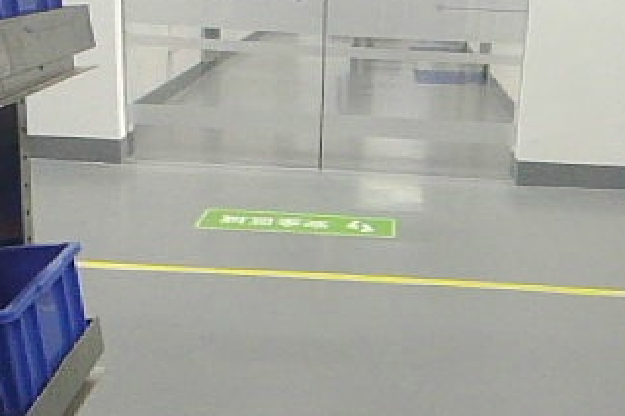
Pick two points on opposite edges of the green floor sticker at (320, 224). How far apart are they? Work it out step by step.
Physical size ≈ 74.9 cm
Edges: (202, 218), (395, 228)
Size in the image = sqrt((395 - 202)^2 + (228 - 218)^2) = 193 px
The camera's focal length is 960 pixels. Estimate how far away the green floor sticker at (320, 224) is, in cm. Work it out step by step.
Distance = focal length * physical size / size in the image = 960 * 74.9 / 193 = 372.6 cm
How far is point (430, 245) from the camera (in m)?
3.486
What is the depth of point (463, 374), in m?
2.431
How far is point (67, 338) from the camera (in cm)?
158.4
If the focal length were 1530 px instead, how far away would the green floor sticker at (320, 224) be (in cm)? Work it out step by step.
Distance = focal length * physical size / size in the image = 1530 * 74.9 / 193 = 593.8 cm
